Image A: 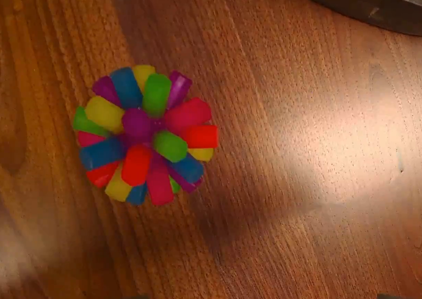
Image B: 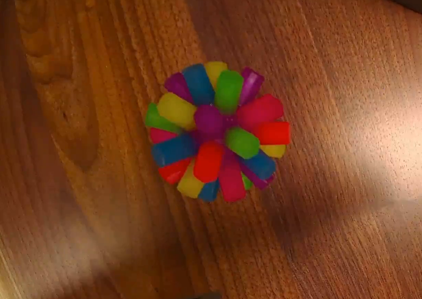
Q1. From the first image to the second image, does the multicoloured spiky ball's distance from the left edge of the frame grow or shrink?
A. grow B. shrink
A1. A.

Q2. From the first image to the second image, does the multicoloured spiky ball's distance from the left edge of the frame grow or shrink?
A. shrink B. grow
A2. B.

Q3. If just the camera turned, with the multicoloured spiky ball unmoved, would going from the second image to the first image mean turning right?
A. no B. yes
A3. B.

